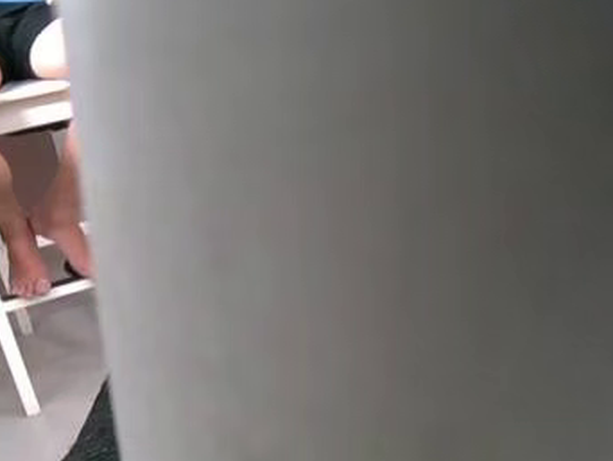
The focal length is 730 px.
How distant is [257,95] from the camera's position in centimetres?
4.3

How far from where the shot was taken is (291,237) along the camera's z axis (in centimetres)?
4.5

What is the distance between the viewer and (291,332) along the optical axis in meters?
0.047

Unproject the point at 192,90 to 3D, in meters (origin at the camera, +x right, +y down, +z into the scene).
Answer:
(-0.007, -0.009, 0.045)

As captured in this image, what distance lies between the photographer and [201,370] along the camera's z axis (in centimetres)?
5.0

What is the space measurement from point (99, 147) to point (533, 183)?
2.9cm

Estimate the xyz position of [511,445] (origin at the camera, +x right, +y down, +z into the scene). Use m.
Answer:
(0.014, 0.014, 0.048)

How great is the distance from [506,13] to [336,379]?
0.079 feet

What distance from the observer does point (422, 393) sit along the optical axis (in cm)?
4.7

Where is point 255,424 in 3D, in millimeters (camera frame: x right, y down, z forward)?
(-4, 13, 50)

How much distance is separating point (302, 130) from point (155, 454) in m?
0.029

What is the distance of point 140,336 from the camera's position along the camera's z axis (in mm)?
54

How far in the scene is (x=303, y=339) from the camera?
0.154 feet

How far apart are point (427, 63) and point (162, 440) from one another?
0.034 metres

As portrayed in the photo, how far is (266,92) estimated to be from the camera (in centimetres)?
4.3

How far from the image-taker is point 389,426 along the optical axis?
0.157ft
